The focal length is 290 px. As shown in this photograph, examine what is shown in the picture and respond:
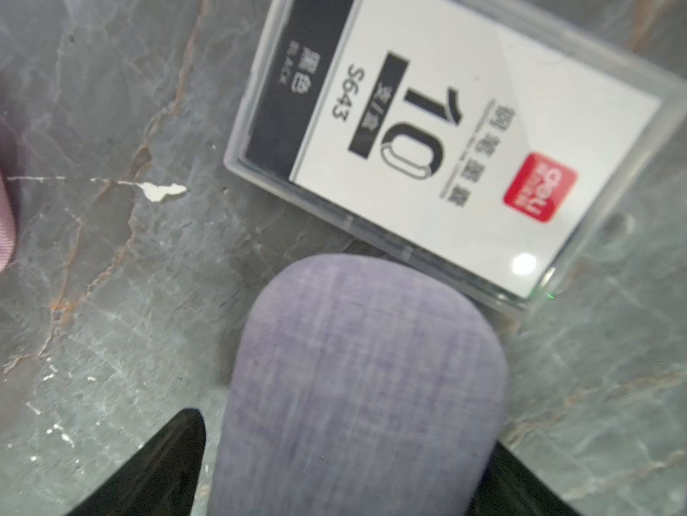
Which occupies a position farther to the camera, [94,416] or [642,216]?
[94,416]

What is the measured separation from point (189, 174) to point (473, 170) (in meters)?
0.079

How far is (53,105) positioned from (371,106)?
99 millimetres

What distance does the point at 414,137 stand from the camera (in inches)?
2.73

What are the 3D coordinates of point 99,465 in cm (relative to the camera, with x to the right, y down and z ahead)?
(-11.0, 8.7, 12.1)

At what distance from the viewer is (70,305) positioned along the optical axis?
100 mm

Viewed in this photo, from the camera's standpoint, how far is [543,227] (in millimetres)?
72

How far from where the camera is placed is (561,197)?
71mm

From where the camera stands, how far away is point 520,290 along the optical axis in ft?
0.249

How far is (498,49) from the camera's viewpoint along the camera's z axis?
0.064 m

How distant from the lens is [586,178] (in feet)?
0.227

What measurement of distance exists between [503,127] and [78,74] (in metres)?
0.118

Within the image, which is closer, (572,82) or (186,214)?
(572,82)

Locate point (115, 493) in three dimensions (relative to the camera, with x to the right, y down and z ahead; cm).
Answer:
(-4.9, 4.7, 5.7)

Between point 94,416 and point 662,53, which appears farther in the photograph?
point 94,416

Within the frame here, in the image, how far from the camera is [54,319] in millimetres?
103

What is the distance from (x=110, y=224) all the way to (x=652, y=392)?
174mm
